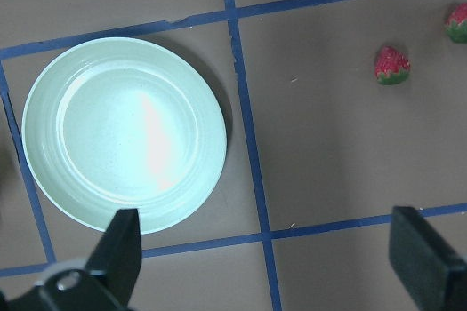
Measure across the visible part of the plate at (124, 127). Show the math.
True span ≈ 19.8 cm
Edges: (23, 128), (226, 141)
Apparent span = √((226 - 23)² + (141 - 128)²) = 203 px
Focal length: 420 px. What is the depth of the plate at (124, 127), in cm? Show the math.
Distance = focal length · true span / apparent span = 420 · 19.8 / 203 = 41.0 cm
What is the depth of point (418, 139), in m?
0.424
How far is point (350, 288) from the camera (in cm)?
46.4
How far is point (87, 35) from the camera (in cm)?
40.6
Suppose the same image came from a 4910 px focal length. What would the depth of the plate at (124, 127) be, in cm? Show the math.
Distance = focal length · true span / apparent span = 4910 · 19.8 / 203 = 478.9 cm
